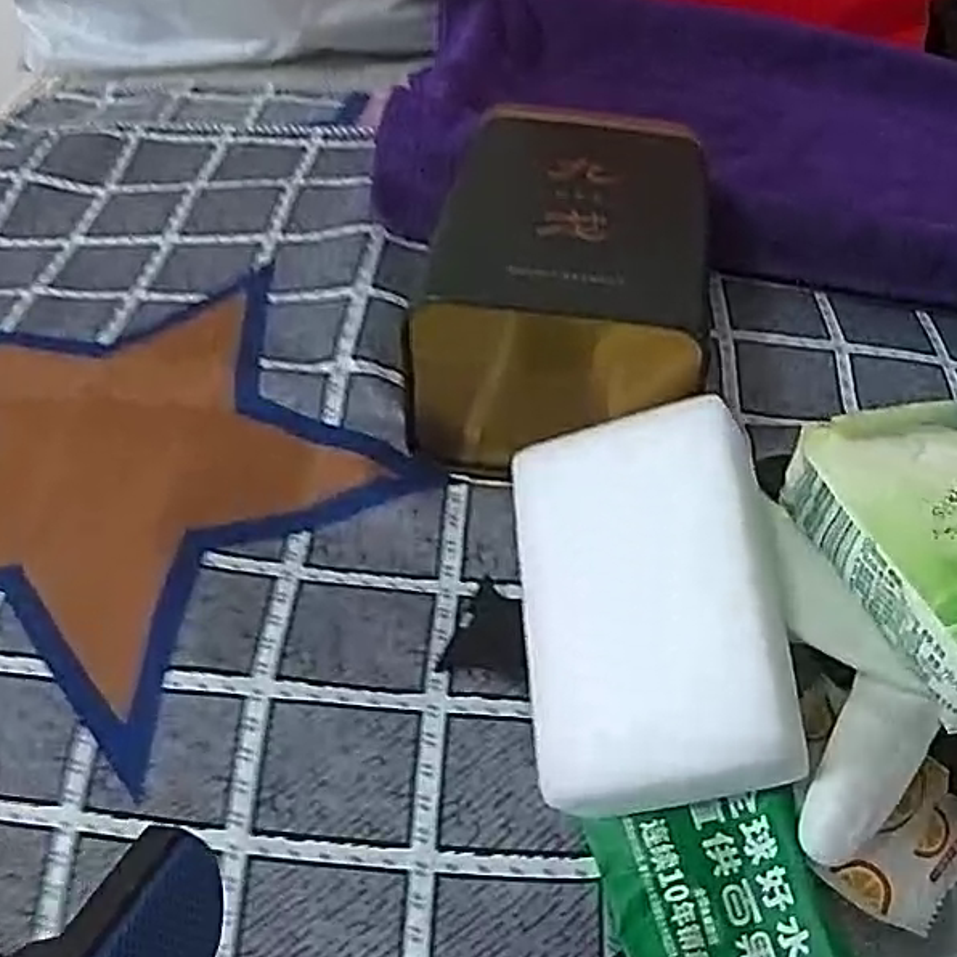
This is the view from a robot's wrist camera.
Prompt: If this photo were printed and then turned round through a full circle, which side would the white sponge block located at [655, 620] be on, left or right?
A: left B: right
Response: B: right

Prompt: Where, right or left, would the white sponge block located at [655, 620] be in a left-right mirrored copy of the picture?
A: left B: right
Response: A: left

